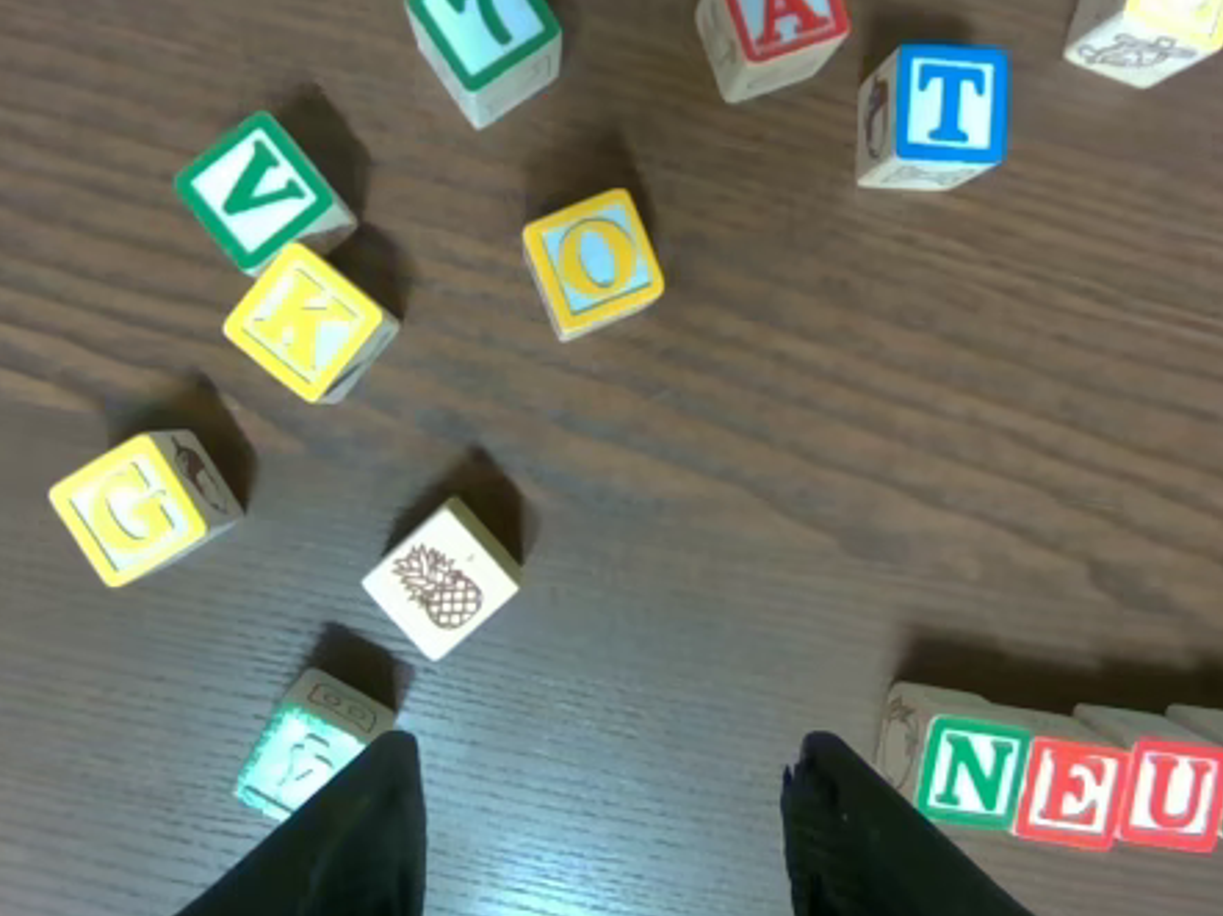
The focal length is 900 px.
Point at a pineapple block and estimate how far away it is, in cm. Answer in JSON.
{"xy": [441, 579], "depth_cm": 23.3}
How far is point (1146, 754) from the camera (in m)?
0.250
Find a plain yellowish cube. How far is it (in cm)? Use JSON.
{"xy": [305, 325], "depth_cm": 22.7}
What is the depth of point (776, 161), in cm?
26.3
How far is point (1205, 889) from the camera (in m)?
0.287
